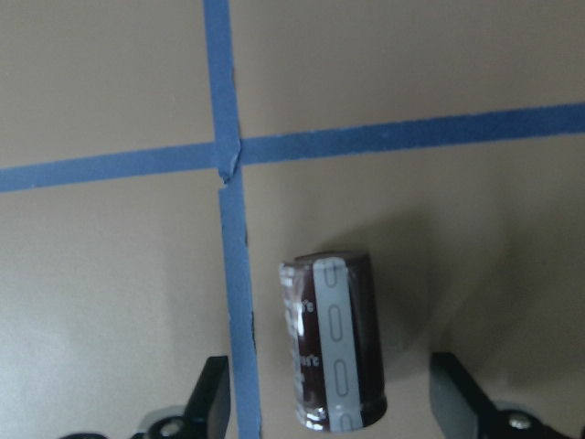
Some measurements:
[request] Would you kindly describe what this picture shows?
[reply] A dark cylinder with a pale stripe lies on a plain surface marked with crossing strips of blue tape, with the dark tips of a gripper visible near the bottom edge.
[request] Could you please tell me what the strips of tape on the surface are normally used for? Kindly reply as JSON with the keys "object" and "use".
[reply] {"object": "tape", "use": "marking lines or masking off areas"}
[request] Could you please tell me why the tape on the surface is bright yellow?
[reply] The tape is actually blue.
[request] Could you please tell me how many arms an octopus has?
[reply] An octopus has eight arms.
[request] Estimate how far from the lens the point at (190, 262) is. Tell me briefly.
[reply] It's 6.5 inches away.
